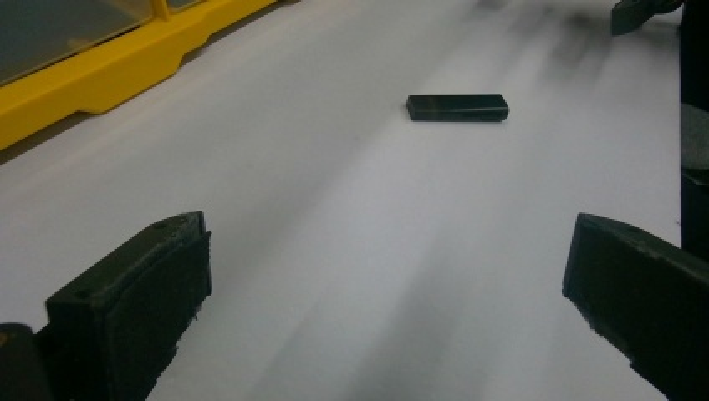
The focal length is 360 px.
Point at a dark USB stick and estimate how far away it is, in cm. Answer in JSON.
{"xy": [432, 107], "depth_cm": 21.5}
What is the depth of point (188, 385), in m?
0.123
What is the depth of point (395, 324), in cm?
14.5
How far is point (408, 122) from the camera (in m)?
0.219
